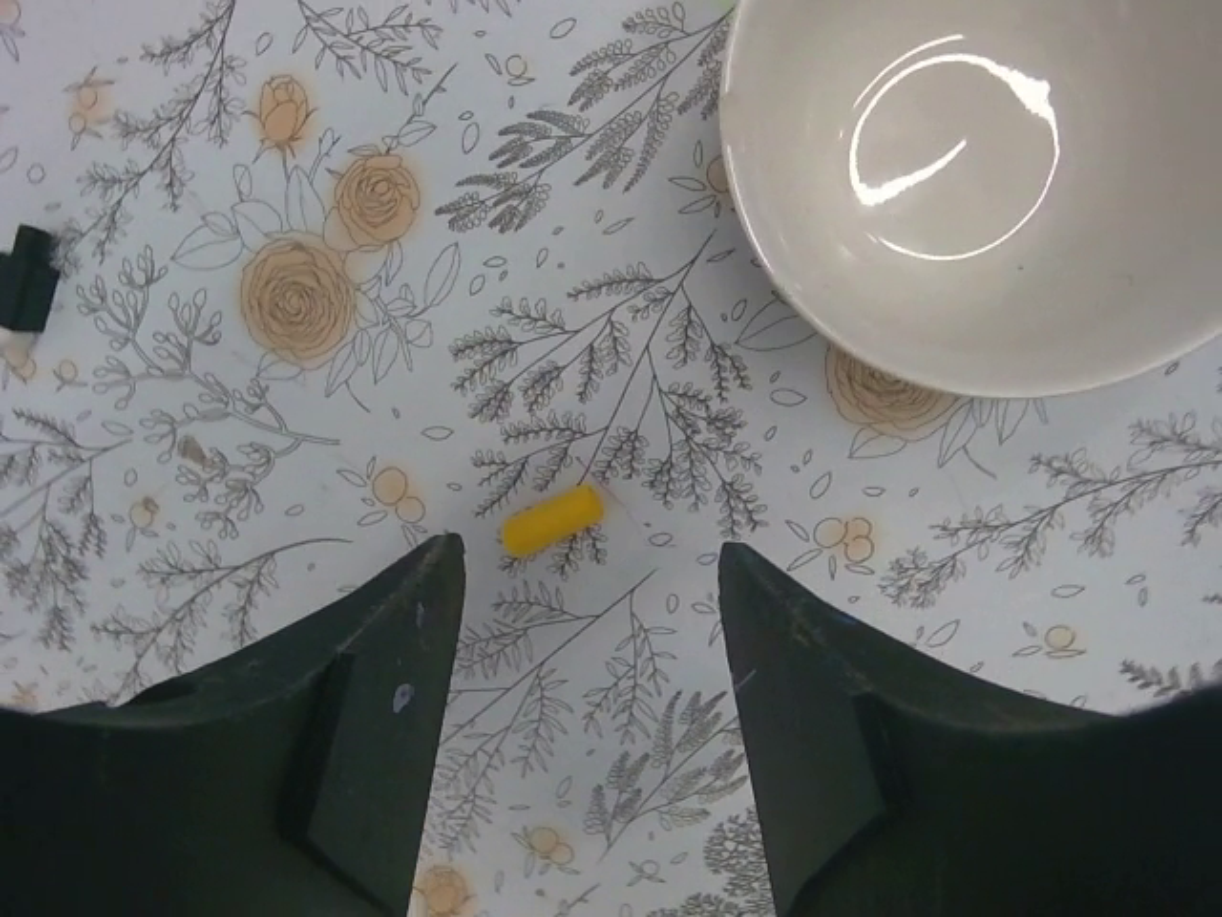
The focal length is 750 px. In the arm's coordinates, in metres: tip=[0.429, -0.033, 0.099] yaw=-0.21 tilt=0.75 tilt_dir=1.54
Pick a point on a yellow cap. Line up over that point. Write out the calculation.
Yellow cap: at (575, 511)
Where the gripper would land: (635, 488)
Gap right in the image: about -0.017 m
Gap up in the image: about -0.007 m
Image right, in the arm's axes = (cos(yaw), sin(yaw)) = (cos(-0.21), sin(-0.21)) = (0.978, -0.208)
Image up, in the arm's axes = (-sin(yaw), cos(yaw)) = (0.208, 0.978)
Move = gap right * image right + gap up * image up = -0.017 * (0.978, -0.208) + (-0.007) * (0.208, 0.978) = (-0.018, -0.003) m
New position = tip + move = (0.429, -0.033) + (-0.018, -0.003) = (0.411, -0.036) m
Length of the move = sqrt((-0.018)^2 + (-0.003)^2) = 0.018 m
Already lined up (within 0.02 m)? 0.018 < 0.02, so yes
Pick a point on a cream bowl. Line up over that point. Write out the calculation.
Cream bowl: at (978, 182)
Where the gripper would land: (635, 488)
Gap right in the image: about 0.087 m
Gap up in the image: about 0.084 m
Image right, in the arm's axes = (cos(yaw), sin(yaw)) = (cos(-0.21), sin(-0.21)) = (0.978, -0.208)
Image up, in the arm's axes = (-sin(yaw), cos(yaw)) = (0.208, 0.978)
Move = gap right * image right + gap up * image up = 0.087 * (0.978, -0.208) + 0.084 * (0.208, 0.978) = (0.103, 0.064) m
New position = tip + move = (0.429, -0.033) + (0.103, 0.064) = (0.532, 0.031) m
Length of the move = sqrt(0.103^2 + 0.064^2) = 0.121 m
Already lined up (within 0.02 m)? 0.121 >= 0.02, so no
